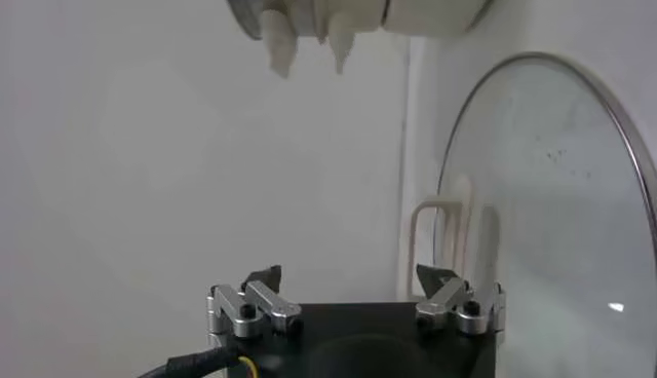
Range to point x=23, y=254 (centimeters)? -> Roughly 69.7 centimeters.
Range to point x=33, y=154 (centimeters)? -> Roughly 67.5 centimeters.
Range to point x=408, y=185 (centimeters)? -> Roughly 61.2 centimeters.
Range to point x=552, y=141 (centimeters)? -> Roughly 20.2 centimeters.
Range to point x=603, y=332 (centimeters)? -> Roughly 16.3 centimeters.
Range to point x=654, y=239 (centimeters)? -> Roughly 13.9 centimeters.
